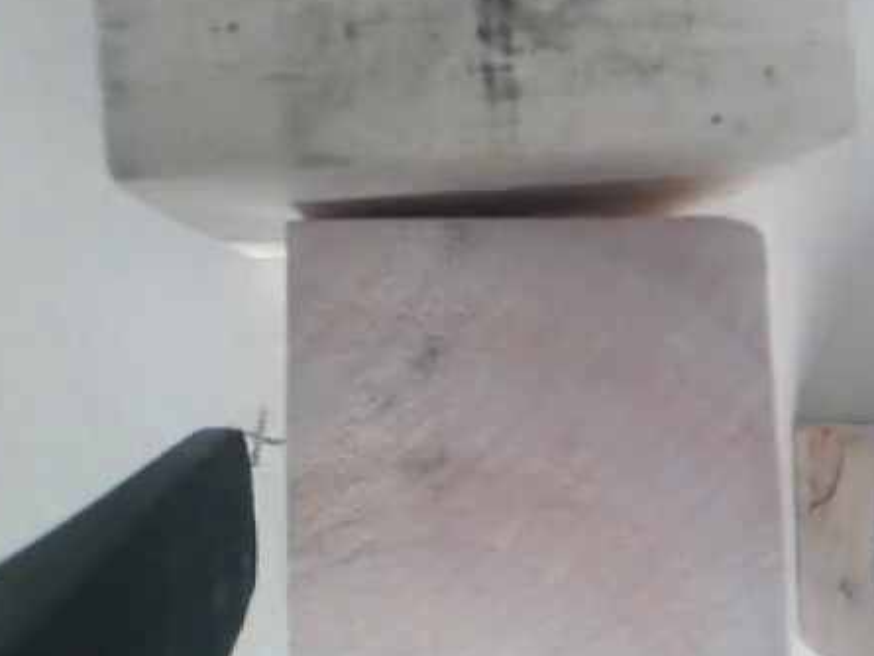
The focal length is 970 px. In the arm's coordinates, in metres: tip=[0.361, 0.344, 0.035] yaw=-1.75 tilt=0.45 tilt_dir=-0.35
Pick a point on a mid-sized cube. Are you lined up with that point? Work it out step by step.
Mid-sized cube: pixel (529, 474)
Going straight down, the gripper lands at: (562, 488)
Error right in the picture ≈ -0.005 m
Error up in the picture ≈ 0.003 m
Picture right, in the arm's axes = (cos(yaw), sin(yaw)) = (cos(-1.75), sin(-1.75)) = (-0.178, -0.984)
Picture up, in the arm's axes = (-sin(yaw), cos(yaw)) = (0.984, -0.178)
Move = error right · picture right + error up · picture up = -0.005 · (-0.178, -0.984) + 0.003 · (0.984, -0.178) = (0.004, 0.004) m
New position = tip + move = (0.361, 0.344) + (0.004, 0.004) = (0.365, 0.348) m
Length of the move = √(0.004² + 0.004²) = 0.006 m
Lined up (within 0.02 m)? 0.006 < 0.02, so yes
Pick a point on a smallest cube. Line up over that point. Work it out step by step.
Smallest cube: pixel (835, 554)
Going straight down, the gripper lands at: (562, 488)
Error right in the picture ≈ 0.051 m
Error up in the picture ≈ -0.018 m
Picture right, in the arm's axes = (cos(yaw), sin(yaw)) = (cos(-1.75), sin(-1.75)) = (-0.178, -0.984)
Picture up, in the arm's axes = (-sin(yaw), cos(yaw)) = (0.984, -0.178)
Move = error right · picture right + error up · picture up = 0.051 · (-0.178, -0.984) + (-0.018) · (0.984, -0.178) = (-0.027, -0.047) m
New position = tip + move = (0.361, 0.344) + (-0.027, -0.047) = (0.334, 0.297) m
Length of the move = √((-0.027)² + (-0.047)²) = 0.054 m
Lined up to begin with (within 0.02 m)? 0.054 ≥ 0.02, so no
